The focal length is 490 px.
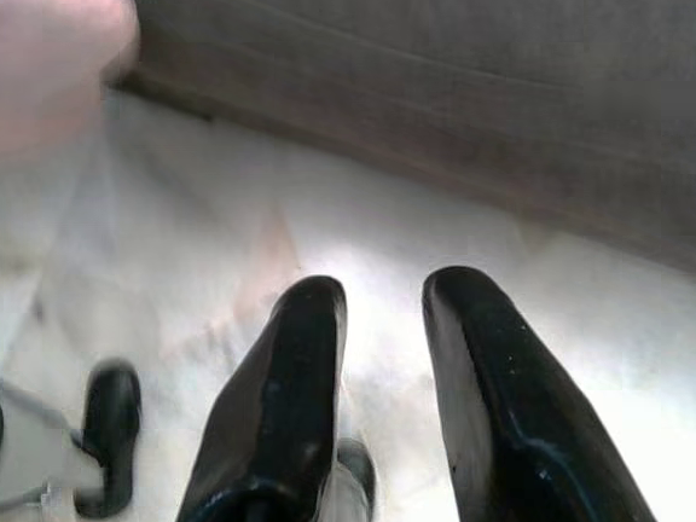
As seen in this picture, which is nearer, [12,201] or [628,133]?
[628,133]

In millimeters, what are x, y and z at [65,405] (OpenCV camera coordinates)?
(-381, 195, 664)

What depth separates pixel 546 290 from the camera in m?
0.626

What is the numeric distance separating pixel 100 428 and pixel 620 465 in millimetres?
644

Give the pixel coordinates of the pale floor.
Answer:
[364, 225]

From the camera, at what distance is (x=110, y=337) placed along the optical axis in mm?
670

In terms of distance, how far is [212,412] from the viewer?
0.221ft

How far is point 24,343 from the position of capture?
2.228ft

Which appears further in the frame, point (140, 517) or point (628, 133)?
point (140, 517)

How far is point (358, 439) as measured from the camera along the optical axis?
0.618 m

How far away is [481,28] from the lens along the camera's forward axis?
27.1cm

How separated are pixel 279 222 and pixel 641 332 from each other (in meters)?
0.492

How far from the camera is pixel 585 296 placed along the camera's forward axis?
620 millimetres

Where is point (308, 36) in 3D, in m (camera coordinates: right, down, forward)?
(-0.025, -0.144, 0.311)

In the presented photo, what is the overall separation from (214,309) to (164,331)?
73mm

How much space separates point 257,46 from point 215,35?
30mm

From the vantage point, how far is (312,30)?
30.5cm

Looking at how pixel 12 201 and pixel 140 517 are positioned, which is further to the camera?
pixel 12 201
